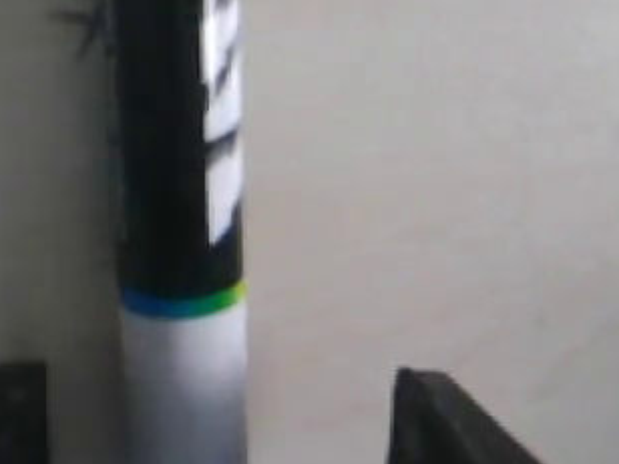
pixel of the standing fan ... not visible
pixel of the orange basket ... not in view
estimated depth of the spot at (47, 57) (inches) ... 4.1
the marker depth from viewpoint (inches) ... 4.3
